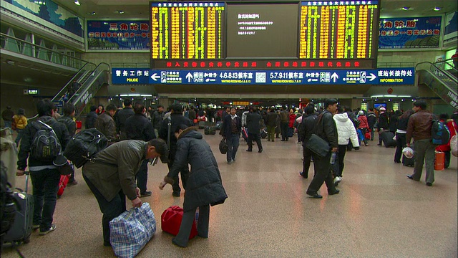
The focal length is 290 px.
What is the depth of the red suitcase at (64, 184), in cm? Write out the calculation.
Edges: (64, 175), (59, 197)
Physical size ≈ 37.4 cm
Apparent size = √((64 − 59)² + (197 − 175)²) = 23 px
Depth = focal length × physical size ÷ apparent size = 290 × 37.4 ÷ 23 = 471.6 cm
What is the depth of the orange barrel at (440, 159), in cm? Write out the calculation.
Edges: (440, 151), (439, 170)
Physical size ≈ 38.2 cm
Apparent size = √((440 − 439)² + (170 − 151)²) = 19 px
Depth = focal length × physical size ÷ apparent size = 290 × 38.2 ÷ 19 = 583.1 cm
